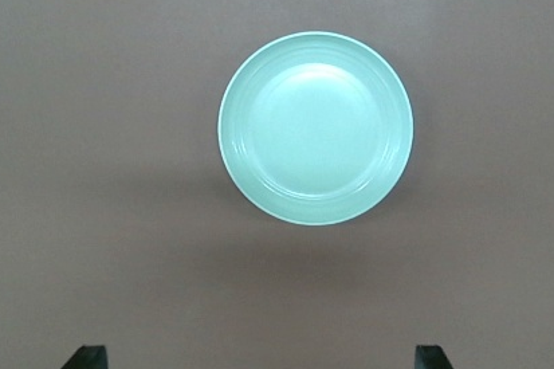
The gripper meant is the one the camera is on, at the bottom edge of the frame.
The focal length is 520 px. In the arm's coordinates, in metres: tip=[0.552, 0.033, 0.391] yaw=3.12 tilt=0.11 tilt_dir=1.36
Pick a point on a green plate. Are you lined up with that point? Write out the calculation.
Green plate: pixel (315, 117)
Where the gripper would land: (292, 148)
Offset right in the picture ~ 0.025 m
Offset up in the picture ~ 0.032 m
Picture right, in the arm's axes = (cos(yaw), sin(yaw)) = (cos(3.12), sin(3.12)) = (-1.000, 0.022)
Picture up, in the arm's axes = (-sin(yaw), cos(yaw)) = (-0.022, -1.000)
Move = offset right * picture right + offset up * picture up = 0.025 * (-1.000, 0.022) + 0.032 * (-0.022, -1.000) = (-0.026, -0.031) m
Goal = tip + move = (0.552, 0.033) + (-0.026, -0.031) = (0.526, 0.002) m
Length of the move = sqrt((-0.026)**2 + (-0.031)**2) = 0.040 m
Lined up (within 0.02 m)? 0.040 >= 0.02, so no
